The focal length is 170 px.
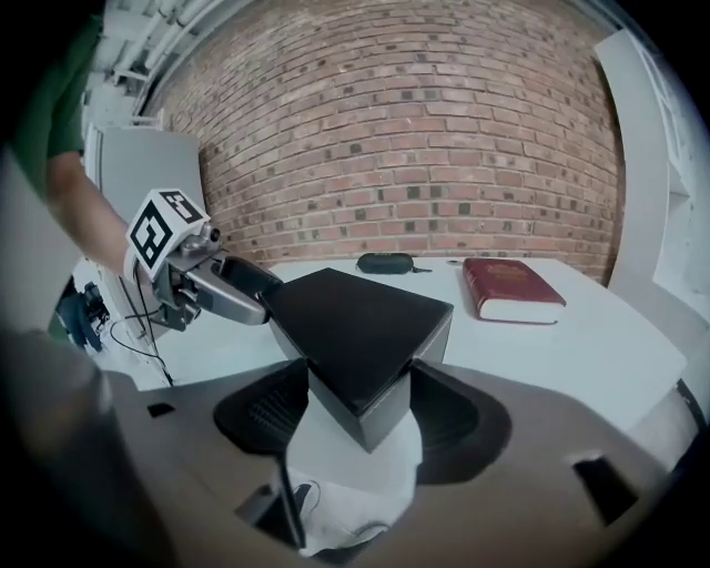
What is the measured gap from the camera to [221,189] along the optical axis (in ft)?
2.159

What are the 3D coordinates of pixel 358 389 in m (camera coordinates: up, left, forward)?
(-0.058, -0.001, 0.078)

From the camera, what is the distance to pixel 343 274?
0.590ft

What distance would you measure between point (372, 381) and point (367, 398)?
0.010 m

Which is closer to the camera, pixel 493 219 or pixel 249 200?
pixel 493 219

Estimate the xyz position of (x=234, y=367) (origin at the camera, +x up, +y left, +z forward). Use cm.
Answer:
(-13.8, 19.1, 20.6)

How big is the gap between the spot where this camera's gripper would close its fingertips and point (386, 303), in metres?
0.051

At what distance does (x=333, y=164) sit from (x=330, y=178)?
5.0 cm

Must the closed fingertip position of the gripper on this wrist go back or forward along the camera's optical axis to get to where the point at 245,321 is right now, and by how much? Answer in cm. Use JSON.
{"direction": "forward", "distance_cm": 3.7}

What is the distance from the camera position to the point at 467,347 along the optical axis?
0.200 m

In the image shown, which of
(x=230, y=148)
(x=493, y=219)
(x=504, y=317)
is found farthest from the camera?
(x=230, y=148)

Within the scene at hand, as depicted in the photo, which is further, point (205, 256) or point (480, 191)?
point (480, 191)

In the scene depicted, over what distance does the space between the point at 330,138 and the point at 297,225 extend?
1.189 ft

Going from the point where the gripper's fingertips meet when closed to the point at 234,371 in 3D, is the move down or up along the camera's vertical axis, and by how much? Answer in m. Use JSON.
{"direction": "down", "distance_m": 0.087}

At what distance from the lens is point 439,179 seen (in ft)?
1.575

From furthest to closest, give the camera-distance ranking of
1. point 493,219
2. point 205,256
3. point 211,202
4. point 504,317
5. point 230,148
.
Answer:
point 211,202 → point 230,148 → point 493,219 → point 504,317 → point 205,256

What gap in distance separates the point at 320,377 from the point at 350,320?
1.77 inches

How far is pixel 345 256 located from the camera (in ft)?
2.198

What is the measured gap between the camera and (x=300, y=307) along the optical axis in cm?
13.7

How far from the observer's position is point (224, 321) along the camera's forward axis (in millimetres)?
325

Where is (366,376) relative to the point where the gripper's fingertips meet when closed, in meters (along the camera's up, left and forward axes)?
(-0.001, -0.012, -0.022)

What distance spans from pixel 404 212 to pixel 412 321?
52.8cm

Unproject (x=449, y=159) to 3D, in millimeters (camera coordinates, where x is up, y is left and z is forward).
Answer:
(397, -306, 444)

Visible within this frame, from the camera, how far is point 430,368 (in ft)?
0.238

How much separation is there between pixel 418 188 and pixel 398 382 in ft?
1.938

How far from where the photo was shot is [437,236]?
1.837 feet

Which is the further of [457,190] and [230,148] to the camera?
[230,148]
